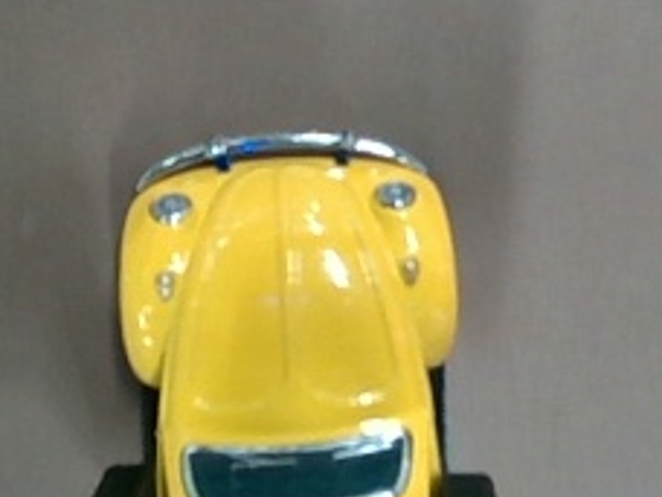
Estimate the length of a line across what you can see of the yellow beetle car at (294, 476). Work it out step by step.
Actual size: about 3.7 cm
Edge pixels: (158, 476), (439, 476)
Size in the image = 439 - 158 = 281 px
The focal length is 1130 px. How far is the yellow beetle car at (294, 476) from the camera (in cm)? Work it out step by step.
Depth = focal length * actual size / size in the image = 1130 * 3.7 / 281 = 14.9 cm
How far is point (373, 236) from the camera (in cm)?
15.2
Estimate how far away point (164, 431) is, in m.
0.146
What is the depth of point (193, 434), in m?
0.145
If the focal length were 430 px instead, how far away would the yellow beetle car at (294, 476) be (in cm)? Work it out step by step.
Depth = focal length * actual size / size in the image = 430 * 3.7 / 281 = 5.7 cm
